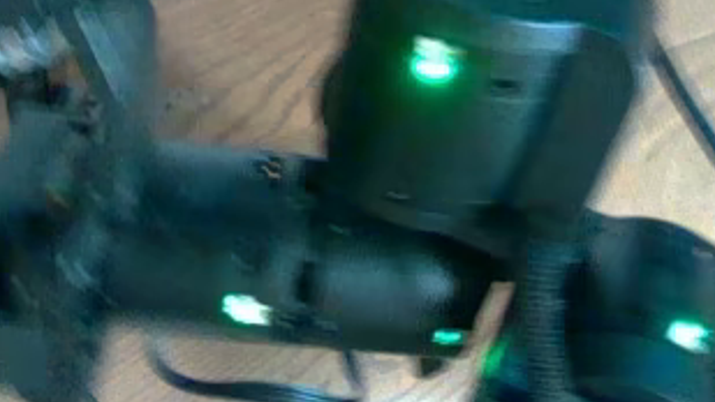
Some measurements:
Input: camera to the point at (609, 93) distance pls
Report lengths in cm.
Output: about 15.5 centimetres
Input: Which is farther out, the point at (711, 389) or the point at (306, 116)?
Output: the point at (306, 116)
Input: From where this photo was taken, how far away is the point at (496, 181) in cm?
Output: about 17.0 centimetres
Input: Depth reading at the point at (332, 192) in cm?
Output: about 19.3 centimetres
Input: How far back from the lens is the point at (672, 195) in cm?
Output: about 83.6 centimetres
Input: How far are the point at (609, 93) and the point at (524, 306) from each other in cm?
Output: about 5.7 centimetres
Input: Compute the norm of the vector from the point at (306, 116) to the point at (332, 192). Report lengths in cm.
Output: about 43.3 centimetres
